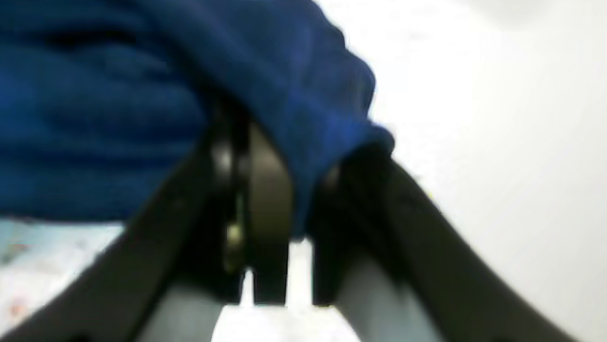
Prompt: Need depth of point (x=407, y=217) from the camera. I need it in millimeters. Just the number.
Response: 81

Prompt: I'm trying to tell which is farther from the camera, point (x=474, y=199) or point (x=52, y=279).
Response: point (x=474, y=199)

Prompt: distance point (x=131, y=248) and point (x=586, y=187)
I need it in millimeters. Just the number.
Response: 499

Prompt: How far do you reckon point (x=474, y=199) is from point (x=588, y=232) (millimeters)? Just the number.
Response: 126

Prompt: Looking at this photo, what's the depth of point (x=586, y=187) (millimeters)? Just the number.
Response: 484

